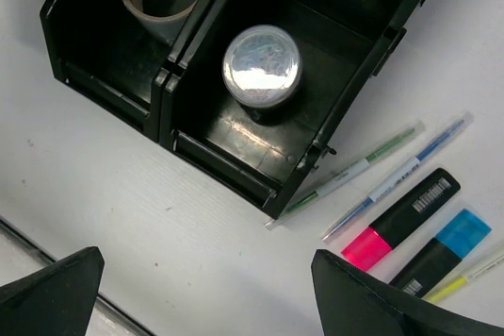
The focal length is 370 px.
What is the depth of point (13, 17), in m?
0.378
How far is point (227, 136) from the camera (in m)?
0.334
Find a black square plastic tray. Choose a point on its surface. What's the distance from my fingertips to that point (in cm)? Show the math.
Where the fingertips would meet: at (204, 257), depth ≈ 14.9 cm
Black square plastic tray: at (346, 30), depth ≈ 31.2 cm
Ahead = object depth − fingertip depth = 31.2 − 14.9 = 16.3 cm
Right of the fingertips ≈ 11.4 cm
Down from the fingertips ≈ -17.1 cm
Distance = √(ahead² + right² + down²) = √(16.3² + 11.4² + (-17.1)²) = 26.2 cm
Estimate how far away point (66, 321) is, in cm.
11.8
